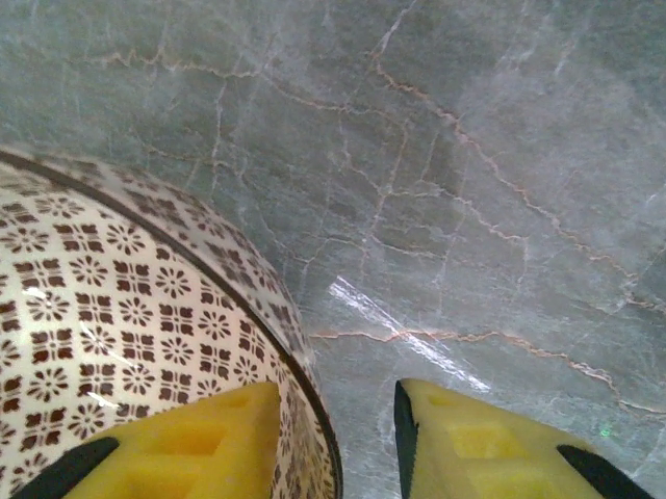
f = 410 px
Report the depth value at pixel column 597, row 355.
12.5 cm
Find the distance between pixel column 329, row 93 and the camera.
9.9 cm
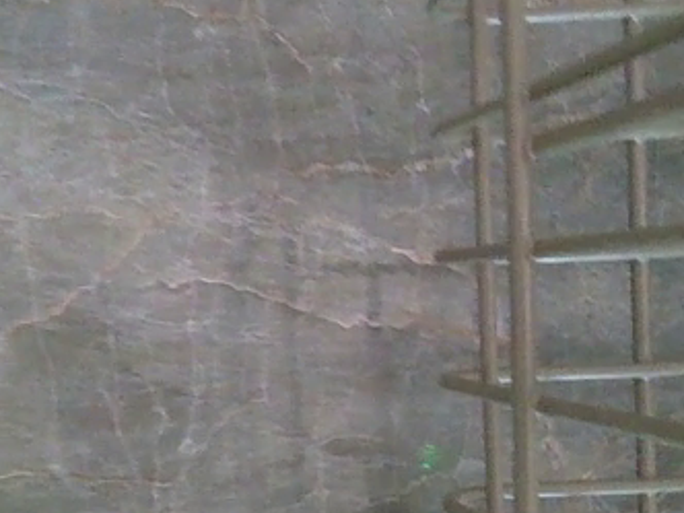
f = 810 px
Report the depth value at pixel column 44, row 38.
20.4 cm
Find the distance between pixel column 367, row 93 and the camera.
23.3 cm
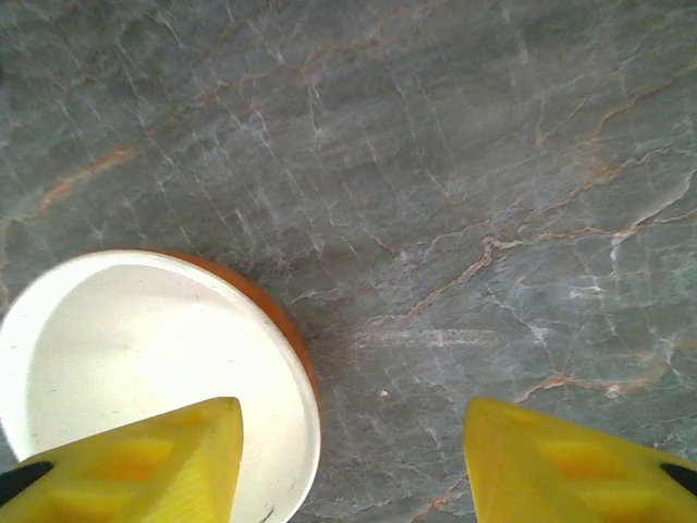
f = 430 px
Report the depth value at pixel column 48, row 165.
18.5 cm
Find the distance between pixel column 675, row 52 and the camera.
14.4 cm
